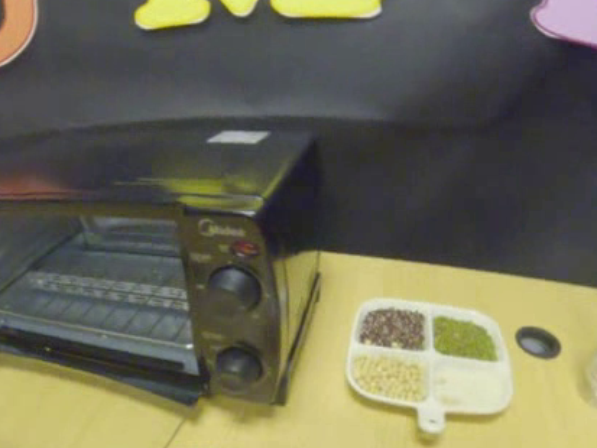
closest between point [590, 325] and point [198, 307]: point [198, 307]
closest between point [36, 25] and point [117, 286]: point [117, 286]
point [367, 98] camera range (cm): 63
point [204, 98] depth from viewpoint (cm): 66
